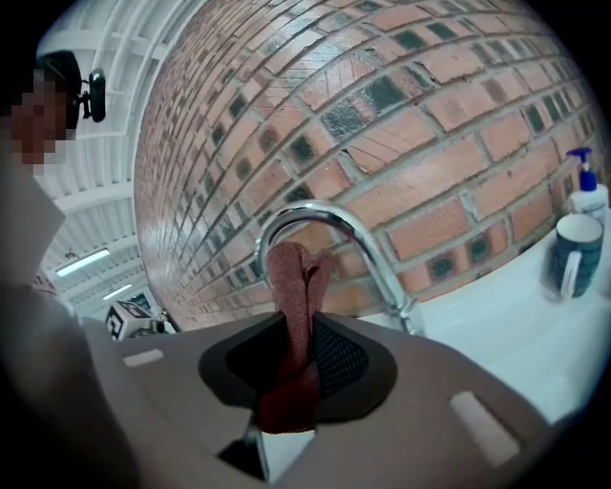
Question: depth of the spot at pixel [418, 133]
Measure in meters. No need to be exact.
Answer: 0.12

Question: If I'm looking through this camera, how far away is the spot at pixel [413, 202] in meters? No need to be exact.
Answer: 0.15

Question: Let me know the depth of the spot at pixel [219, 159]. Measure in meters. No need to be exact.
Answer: 0.27

